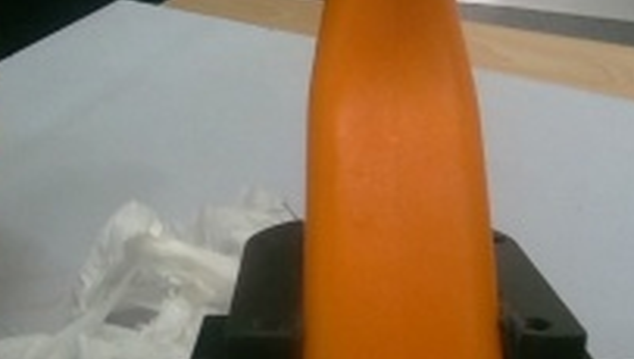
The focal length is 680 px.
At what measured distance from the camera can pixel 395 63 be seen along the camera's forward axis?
8.7cm

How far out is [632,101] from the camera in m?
0.38

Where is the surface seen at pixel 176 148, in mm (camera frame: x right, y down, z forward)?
(-86, -18, 419)

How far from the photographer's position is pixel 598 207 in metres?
0.31

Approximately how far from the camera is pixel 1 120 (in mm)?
489

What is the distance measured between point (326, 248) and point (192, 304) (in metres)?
0.20

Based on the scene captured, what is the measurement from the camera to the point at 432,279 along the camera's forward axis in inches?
2.98

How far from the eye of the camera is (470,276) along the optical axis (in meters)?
0.08

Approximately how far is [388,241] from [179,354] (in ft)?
0.66

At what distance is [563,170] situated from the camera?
339 millimetres

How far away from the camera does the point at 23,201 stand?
399mm

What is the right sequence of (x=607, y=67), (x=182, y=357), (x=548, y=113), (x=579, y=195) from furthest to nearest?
(x=607, y=67) → (x=548, y=113) → (x=579, y=195) → (x=182, y=357)

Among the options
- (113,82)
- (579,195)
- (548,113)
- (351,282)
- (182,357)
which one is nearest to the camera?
(351,282)

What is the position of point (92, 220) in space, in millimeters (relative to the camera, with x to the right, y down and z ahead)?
(-124, 23, 372)

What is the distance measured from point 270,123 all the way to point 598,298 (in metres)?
0.23

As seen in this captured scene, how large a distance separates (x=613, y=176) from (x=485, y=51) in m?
0.19

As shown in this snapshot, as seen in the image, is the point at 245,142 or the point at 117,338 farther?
the point at 245,142

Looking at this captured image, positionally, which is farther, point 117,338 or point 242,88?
point 242,88

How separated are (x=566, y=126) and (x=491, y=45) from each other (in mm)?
149

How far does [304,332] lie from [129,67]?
0.48 meters

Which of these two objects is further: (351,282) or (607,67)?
(607,67)

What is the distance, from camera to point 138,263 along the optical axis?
0.27 metres

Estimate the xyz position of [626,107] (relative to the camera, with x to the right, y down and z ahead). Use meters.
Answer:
(0.168, -0.039, 0.374)
